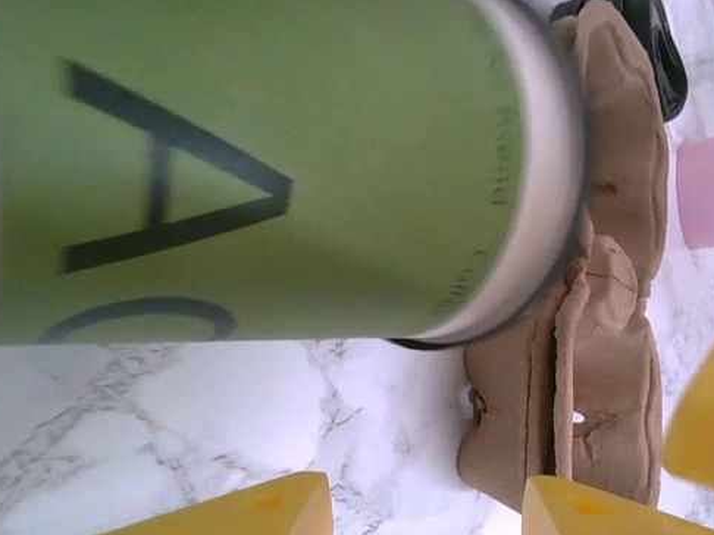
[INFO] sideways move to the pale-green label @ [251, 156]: 1.0 in left.
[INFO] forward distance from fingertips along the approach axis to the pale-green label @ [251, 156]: 0.4 in.
